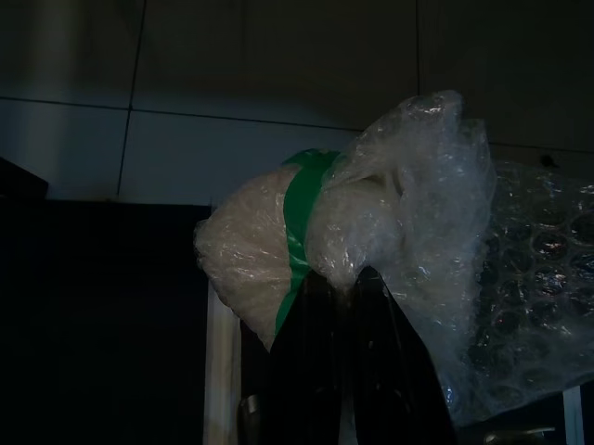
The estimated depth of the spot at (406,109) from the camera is twelve centimetres.
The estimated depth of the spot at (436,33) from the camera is eighty-eight centimetres.
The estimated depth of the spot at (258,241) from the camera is thirteen centimetres.
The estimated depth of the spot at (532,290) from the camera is twelve centimetres.
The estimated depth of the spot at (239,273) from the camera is thirteen centimetres.
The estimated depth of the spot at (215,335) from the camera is sixty-seven centimetres.
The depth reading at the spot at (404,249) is eleven centimetres.
